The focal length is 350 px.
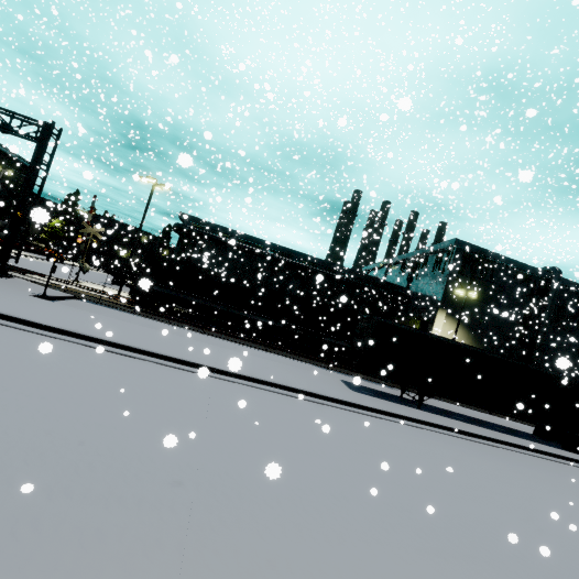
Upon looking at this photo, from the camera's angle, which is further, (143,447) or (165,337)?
(165,337)

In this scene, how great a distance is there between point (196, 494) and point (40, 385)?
4.57 metres

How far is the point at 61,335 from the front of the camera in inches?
467

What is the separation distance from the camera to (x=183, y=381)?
1071 cm

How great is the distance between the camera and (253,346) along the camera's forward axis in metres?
22.8

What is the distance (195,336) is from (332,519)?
1645 cm

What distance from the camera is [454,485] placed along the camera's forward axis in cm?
816

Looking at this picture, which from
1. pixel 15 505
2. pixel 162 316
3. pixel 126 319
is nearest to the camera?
pixel 15 505

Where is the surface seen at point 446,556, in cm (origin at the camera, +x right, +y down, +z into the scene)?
(241, 411, 504)

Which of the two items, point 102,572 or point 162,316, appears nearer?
point 102,572

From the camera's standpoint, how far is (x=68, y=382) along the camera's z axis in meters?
8.03

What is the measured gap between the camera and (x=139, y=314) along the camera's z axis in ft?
71.2

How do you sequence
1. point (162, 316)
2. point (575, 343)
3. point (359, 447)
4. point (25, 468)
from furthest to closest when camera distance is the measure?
point (575, 343)
point (162, 316)
point (359, 447)
point (25, 468)

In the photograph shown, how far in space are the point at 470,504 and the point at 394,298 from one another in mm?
40029

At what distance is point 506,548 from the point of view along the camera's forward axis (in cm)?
579

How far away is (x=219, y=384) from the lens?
11535 mm

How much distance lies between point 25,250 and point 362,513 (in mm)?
66520

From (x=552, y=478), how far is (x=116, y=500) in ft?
46.4

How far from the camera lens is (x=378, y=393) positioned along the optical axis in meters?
17.8

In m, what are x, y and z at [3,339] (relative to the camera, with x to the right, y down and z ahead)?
(-7.59, 1.39, 9.88)

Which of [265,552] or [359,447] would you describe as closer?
[265,552]

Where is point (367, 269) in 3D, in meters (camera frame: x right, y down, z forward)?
(14.81, -3.57, 65.71)

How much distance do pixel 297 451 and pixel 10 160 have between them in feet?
240
